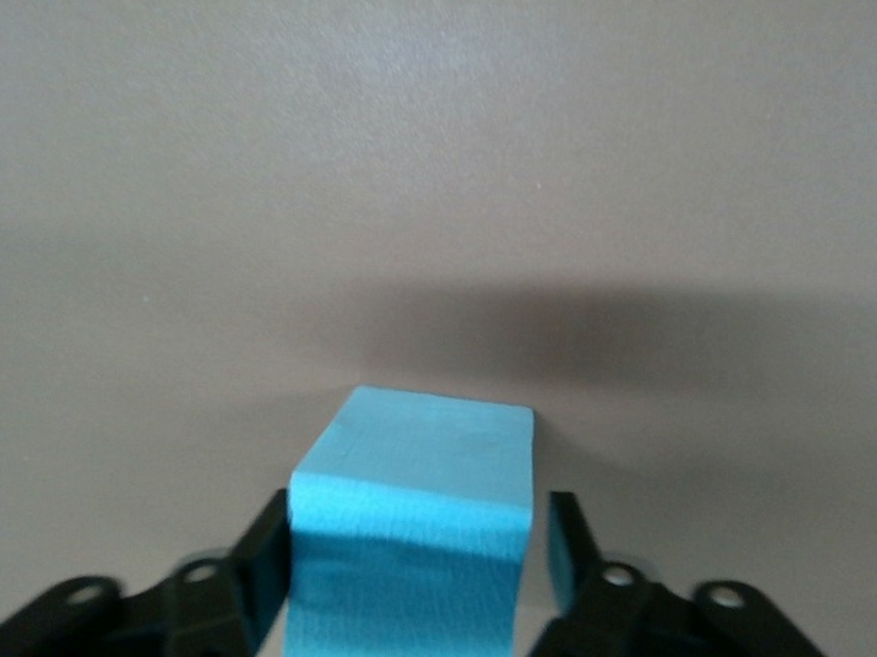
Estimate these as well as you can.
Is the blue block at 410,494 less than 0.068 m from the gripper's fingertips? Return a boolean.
True
